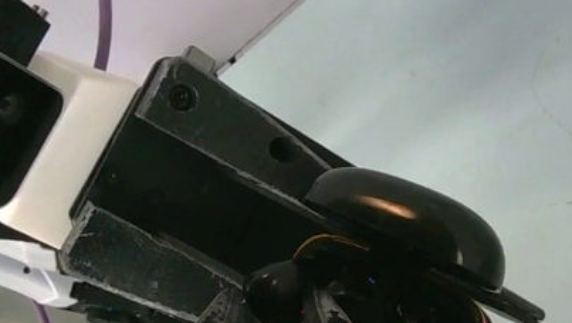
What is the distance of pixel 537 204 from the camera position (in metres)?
0.428

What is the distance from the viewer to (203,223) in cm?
18.5

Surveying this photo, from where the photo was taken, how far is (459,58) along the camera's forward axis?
51.9 centimetres

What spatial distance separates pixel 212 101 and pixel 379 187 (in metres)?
0.061

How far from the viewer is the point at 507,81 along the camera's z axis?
0.482m

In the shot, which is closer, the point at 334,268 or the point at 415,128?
the point at 334,268

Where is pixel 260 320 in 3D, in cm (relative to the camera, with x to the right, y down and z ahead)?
(-0.7, 4.1, 15.4)

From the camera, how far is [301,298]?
0.145 metres

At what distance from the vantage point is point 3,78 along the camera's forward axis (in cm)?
16.4

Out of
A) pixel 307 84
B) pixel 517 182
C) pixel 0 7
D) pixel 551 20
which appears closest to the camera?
pixel 0 7

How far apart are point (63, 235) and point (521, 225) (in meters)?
0.335

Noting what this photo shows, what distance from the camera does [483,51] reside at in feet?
1.661

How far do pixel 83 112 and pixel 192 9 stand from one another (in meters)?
0.547

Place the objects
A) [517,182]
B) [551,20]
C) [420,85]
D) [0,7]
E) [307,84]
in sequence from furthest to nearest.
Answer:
[307,84] → [420,85] → [551,20] → [517,182] → [0,7]

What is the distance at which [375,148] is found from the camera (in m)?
0.531

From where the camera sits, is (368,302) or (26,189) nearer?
(368,302)

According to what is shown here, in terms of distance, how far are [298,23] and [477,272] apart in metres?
0.553

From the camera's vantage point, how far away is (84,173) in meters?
0.191

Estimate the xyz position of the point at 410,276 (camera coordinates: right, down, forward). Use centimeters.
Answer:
(3.0, 2.8, 14.4)

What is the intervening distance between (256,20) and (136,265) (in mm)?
607

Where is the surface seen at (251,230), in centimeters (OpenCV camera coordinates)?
(-1.1, 2.1, 18.6)

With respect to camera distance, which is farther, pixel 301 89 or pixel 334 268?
pixel 301 89

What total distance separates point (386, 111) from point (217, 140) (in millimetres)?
381
